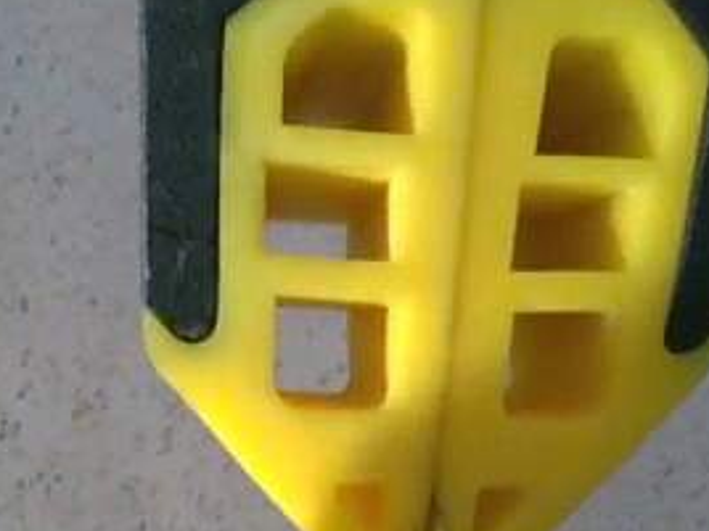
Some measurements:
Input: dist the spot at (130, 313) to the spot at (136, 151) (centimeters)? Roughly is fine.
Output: I get 6cm.
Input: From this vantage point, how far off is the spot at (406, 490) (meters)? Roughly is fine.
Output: Its depth is about 0.09m.
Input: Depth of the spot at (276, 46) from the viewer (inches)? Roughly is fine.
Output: 3in.
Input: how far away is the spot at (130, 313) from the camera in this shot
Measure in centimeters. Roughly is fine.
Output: The depth is 32cm.
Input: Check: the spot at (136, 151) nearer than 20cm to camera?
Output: No
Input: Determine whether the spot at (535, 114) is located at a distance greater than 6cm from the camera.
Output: Yes
